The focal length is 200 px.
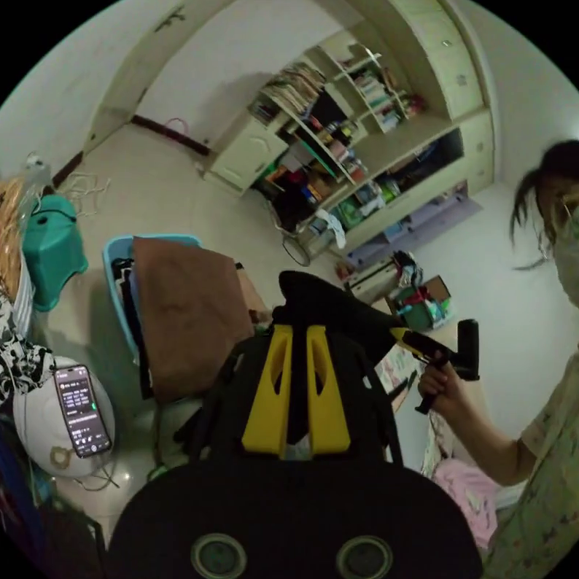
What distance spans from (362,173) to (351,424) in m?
2.727

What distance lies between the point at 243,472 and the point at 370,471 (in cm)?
3.6

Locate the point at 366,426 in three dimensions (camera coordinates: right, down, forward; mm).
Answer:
(27, 47, 57)

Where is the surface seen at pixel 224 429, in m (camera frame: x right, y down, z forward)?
(-0.024, 0.048, 0.058)

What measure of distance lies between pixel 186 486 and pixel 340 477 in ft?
0.143

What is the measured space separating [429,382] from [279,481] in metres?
0.374

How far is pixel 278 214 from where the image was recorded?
8.457ft

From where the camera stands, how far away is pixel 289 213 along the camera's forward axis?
251.0 centimetres

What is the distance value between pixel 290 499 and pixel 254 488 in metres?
0.010

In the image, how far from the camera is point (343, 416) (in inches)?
2.44

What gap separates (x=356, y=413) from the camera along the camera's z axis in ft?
0.205

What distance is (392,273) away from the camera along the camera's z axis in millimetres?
2456

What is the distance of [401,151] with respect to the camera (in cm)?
191.0

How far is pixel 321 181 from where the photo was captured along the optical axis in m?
2.348

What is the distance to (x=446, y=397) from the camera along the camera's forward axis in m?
0.265

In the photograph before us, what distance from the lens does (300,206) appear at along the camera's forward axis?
96.85 inches

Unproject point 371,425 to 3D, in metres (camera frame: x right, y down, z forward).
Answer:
(0.029, 0.047, 0.058)
